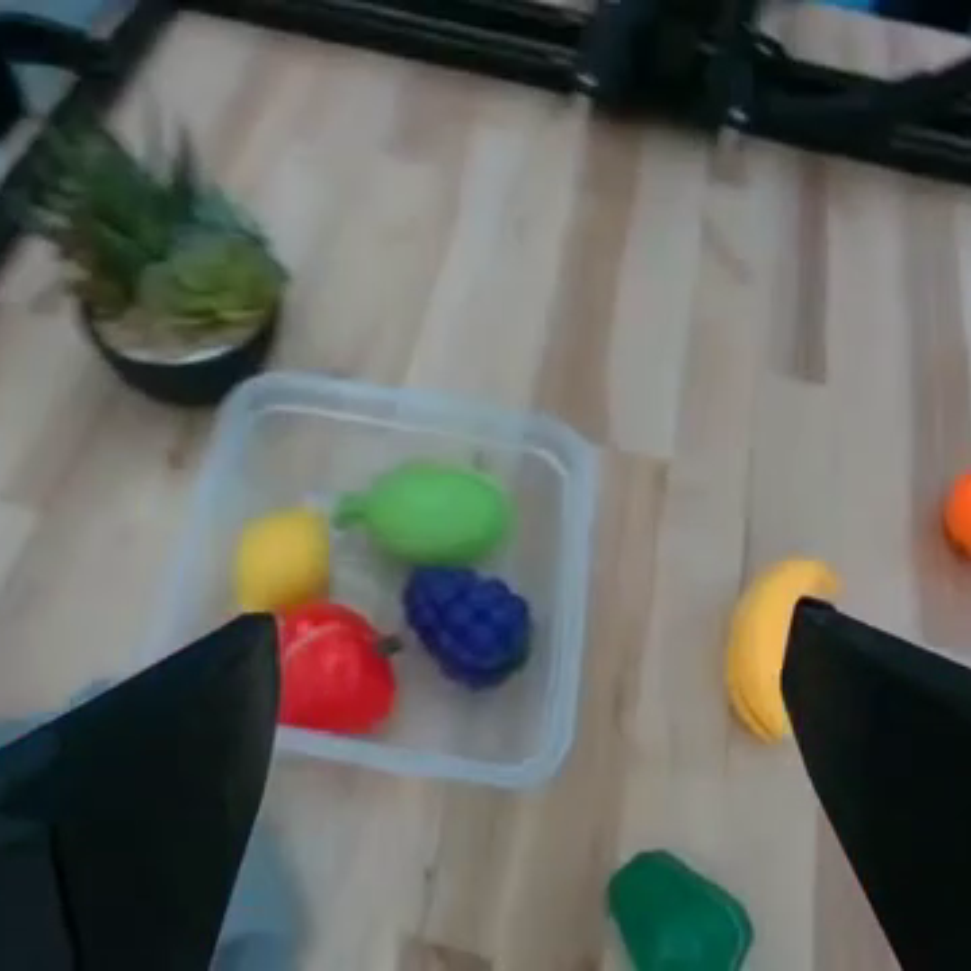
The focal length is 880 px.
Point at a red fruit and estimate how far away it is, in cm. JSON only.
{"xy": [338, 675], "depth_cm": 35.5}
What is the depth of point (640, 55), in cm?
61.4
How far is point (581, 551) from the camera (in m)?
0.377
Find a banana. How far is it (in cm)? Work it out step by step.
Location: (756, 686)
Edges: (743, 721), (801, 558)
Apparent span = √((801 - 743)² + (721 - 558)²) = 173 px
Actual span ≈ 8.5 cm
Depth = focal length · actual span / apparent span = 880 · 8.5 / 173 = 43.2 cm
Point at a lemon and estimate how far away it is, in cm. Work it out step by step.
Location: (279, 554)
Edges: (281, 511), (281, 608)
Apparent span = 608 - 511 = 97 px
Actual span ≈ 4.4 cm
Depth = focal length · actual span / apparent span = 880 · 4.4 / 97 = 39.9 cm
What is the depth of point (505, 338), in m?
0.520
